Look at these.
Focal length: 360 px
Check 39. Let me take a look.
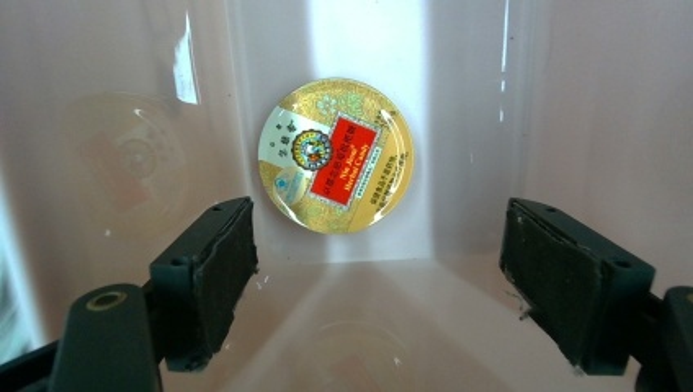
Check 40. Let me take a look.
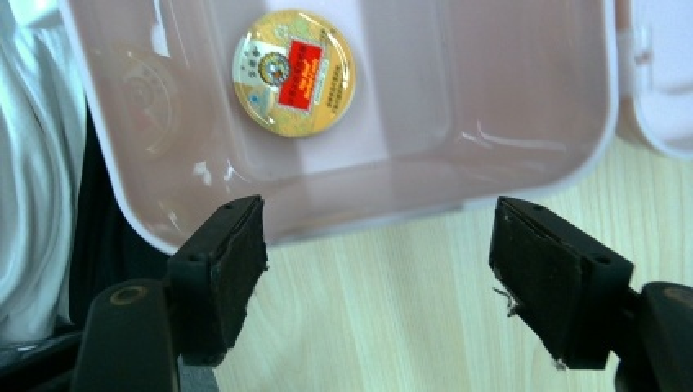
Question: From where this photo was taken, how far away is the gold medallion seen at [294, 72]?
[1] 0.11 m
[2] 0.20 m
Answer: 2

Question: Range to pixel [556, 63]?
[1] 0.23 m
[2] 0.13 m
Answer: 2

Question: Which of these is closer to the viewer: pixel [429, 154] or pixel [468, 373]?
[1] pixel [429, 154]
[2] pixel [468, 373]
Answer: 1

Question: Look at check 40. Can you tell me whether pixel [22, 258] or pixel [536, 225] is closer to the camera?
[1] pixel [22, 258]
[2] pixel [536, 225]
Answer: 2

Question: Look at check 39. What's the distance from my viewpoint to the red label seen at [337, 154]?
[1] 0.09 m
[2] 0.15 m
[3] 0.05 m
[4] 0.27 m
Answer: 2

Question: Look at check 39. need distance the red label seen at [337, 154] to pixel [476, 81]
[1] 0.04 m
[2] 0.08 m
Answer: 2

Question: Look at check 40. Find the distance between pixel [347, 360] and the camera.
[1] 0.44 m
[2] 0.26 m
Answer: 2

